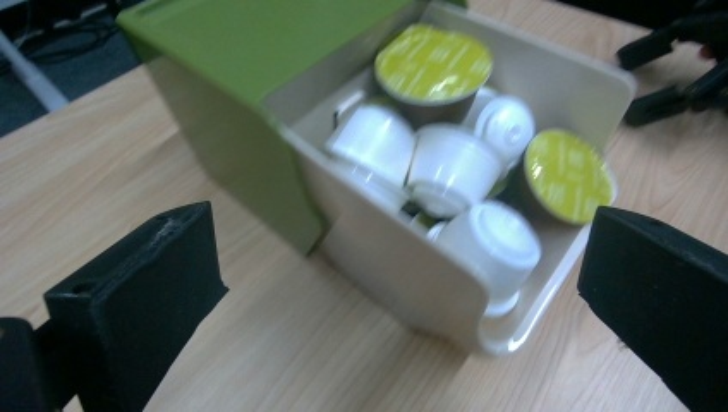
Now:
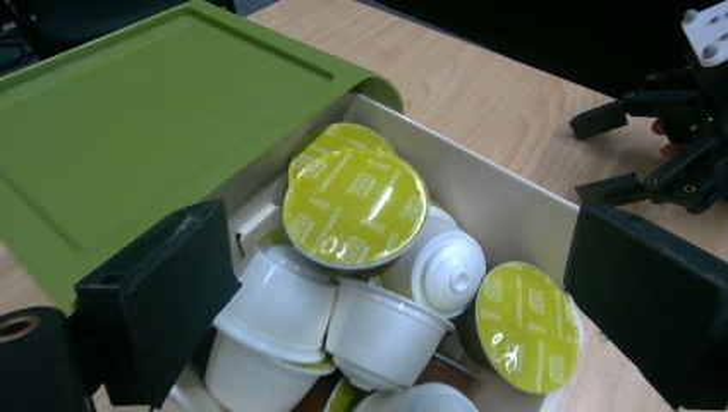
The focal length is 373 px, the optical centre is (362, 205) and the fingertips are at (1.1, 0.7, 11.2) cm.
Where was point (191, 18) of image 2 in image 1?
out of view
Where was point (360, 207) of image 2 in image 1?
[439, 67]
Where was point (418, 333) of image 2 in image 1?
[479, 161]
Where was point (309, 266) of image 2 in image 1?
[398, 117]
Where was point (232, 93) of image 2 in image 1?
out of view
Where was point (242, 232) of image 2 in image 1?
[339, 111]
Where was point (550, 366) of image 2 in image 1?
[586, 204]
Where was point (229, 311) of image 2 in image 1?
[340, 142]
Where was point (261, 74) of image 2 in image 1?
out of view
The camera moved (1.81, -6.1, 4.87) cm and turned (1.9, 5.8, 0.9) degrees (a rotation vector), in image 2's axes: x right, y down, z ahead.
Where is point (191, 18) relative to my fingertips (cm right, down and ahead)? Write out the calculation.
Same point in image 1: out of view, so can't triangulate
Depth ~ 19.8 cm
Right of the camera ~ -9.2 cm
Down from the camera ~ -10.1 cm
From the fingertips = (right, down, depth) - fingertips = (-9.2, -10.1, 19.8) - (1.1, 0.7, 11.2) = (-10.3, -10.8, 8.6) cm
Is that point where the fingertips would close? no
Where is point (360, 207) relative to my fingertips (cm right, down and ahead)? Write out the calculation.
Same point in image 1: (439, 67)
Lens distortion: small
With the camera's turn undone = (439, 67) rotated by (-1.9, -5.8, -0.9) degrees = (398, 82)
Parallax in y = 82 - 207 = -125 px
Pixels from centre = 82 - 205 = -123 px
Depth = (focal length * move down - pixels from centre * move ahead) / parallax = (373 * (-6.1) - (-123) * 4.87) / (-125) = (-2275.3 - (-599.01)) / (-125) = -1676.29 / (-125) = 13.4 cm
Right of the camera = (x - centre x) * depth / focal length = (360 - 362) * 13.4 / 373 = -0.1 cm
Down from the camera = (y - centre y) * depth / focal length = (207 - 205) * 13.4 / 373 = 0.1 cm
From the fingertips = (right, down, depth) - fingertips = (-0.1, 0.1, 13.4) - (1.1, 0.7, 11.2) = (-1.2, -0.6, 2.2) cm
Is that point where the fingertips would close? no
